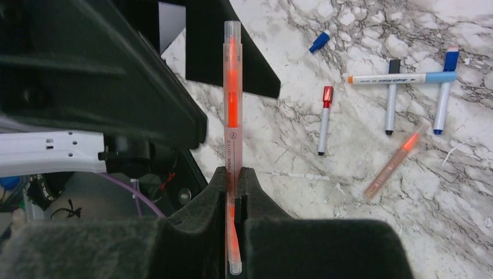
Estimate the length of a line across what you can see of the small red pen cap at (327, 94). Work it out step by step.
True span: about 3.2 cm
Edges: (327, 86), (327, 107)
Span in pixels = 107 - 86 = 21 px
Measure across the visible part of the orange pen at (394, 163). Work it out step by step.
True span: about 11.8 cm
Edges: (367, 197), (426, 123)
Span in pixels = sqrt((426 - 367)^2 + (197 - 123)^2) = 95 px
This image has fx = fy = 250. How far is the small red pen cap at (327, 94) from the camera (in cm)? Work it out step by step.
Distance from the camera = focal length * true span / span in pixels = 250 * 3.2 / 21 = 38.1 cm
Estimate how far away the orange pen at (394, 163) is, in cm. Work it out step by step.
Distance from the camera = focal length * true span / span in pixels = 250 * 11.8 / 95 = 31.1 cm
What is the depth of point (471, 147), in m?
0.290
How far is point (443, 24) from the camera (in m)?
0.330
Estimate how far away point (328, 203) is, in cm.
35.4
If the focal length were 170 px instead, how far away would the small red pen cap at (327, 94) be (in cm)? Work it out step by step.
Distance from the camera = focal length * true span / span in pixels = 170 * 3.2 / 21 = 25.9 cm
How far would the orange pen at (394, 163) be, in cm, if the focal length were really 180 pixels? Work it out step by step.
Distance from the camera = focal length * true span / span in pixels = 180 * 11.8 / 95 = 22.4 cm
